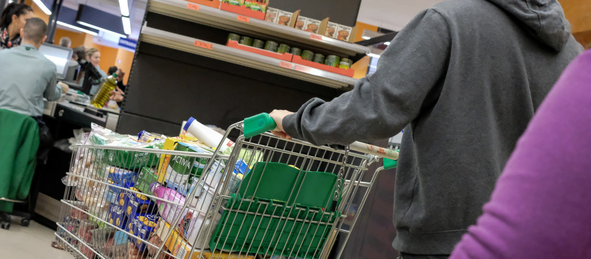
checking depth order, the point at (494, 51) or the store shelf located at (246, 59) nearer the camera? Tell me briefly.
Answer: The point at (494, 51) sits closer.
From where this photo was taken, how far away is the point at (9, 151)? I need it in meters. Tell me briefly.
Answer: Approximately 3.73 meters.
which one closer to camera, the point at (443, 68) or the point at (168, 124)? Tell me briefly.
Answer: The point at (443, 68), it seems.
